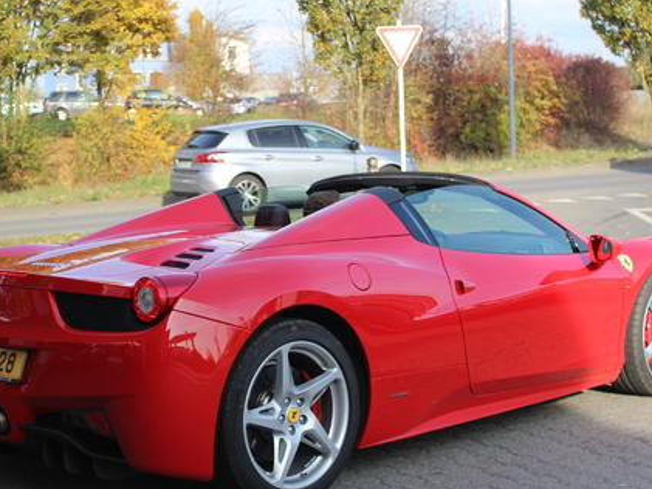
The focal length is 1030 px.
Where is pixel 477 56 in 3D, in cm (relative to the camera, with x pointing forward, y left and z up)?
(3424, -497, 617)

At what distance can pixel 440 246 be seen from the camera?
478 cm

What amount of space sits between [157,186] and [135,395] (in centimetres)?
2041

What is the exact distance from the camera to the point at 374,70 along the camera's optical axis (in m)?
26.2

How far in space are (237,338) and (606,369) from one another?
245 centimetres

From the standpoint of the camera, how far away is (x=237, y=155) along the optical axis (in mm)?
19139

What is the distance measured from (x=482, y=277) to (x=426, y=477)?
3.12 feet

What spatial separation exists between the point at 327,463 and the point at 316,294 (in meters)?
0.70

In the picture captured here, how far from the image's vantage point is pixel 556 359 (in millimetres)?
5123

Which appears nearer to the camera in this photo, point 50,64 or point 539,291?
point 539,291

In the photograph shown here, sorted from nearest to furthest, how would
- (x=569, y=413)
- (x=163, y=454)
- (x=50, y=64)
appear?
(x=163, y=454), (x=569, y=413), (x=50, y=64)

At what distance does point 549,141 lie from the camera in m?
35.8

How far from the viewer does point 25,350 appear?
12.8 feet

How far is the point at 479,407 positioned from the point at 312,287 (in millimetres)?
1207

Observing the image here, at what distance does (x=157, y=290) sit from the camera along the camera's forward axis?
3.73 m

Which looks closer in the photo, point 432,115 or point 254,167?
point 254,167

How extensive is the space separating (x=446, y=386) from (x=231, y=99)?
84.5ft

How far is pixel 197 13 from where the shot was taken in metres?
32.7

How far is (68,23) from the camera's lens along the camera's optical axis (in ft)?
88.1

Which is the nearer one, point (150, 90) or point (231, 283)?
point (231, 283)

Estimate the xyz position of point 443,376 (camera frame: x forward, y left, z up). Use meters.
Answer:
(4.59, -0.52, -0.59)

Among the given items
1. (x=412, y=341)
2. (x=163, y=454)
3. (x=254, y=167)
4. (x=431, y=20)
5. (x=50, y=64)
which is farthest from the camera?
(x=431, y=20)

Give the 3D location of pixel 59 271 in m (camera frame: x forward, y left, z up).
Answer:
(4.11, 1.07, -0.11)
